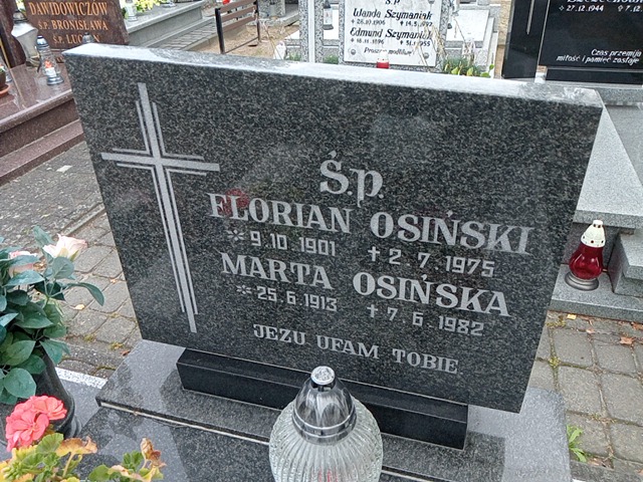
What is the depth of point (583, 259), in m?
1.724
